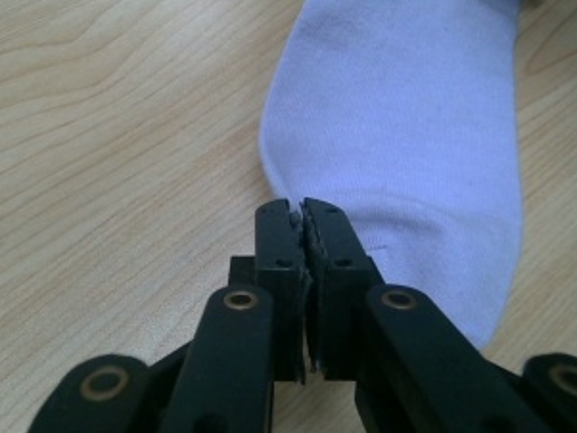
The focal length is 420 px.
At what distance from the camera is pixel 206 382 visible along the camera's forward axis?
5.4 centimetres

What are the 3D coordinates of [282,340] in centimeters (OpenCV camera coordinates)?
(-0.1, 2.3, 7.7)

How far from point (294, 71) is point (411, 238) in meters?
0.06

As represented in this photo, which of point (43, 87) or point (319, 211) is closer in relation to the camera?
point (319, 211)

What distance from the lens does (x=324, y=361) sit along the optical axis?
0.255 ft

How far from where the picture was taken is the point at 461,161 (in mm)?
118

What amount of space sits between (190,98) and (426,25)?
86 mm

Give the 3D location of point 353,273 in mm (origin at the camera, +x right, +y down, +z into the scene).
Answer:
(11, 10, 75)

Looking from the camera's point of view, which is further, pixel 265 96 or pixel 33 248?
pixel 265 96

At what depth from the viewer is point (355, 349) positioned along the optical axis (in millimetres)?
77

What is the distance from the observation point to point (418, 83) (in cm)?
13.5

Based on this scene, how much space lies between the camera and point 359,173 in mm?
112

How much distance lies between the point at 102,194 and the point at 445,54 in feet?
0.40

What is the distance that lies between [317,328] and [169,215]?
6.1cm

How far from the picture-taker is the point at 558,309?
0.12m

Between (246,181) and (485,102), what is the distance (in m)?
0.08

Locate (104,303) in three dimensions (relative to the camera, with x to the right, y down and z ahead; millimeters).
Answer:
(-49, 23, 107)

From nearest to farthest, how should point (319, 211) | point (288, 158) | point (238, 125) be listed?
point (319, 211), point (288, 158), point (238, 125)

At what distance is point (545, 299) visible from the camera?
0.388 ft

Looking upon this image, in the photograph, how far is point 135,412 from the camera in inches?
2.04

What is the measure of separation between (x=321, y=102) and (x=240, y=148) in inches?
1.12

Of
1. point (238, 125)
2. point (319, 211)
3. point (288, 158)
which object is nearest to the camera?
point (319, 211)
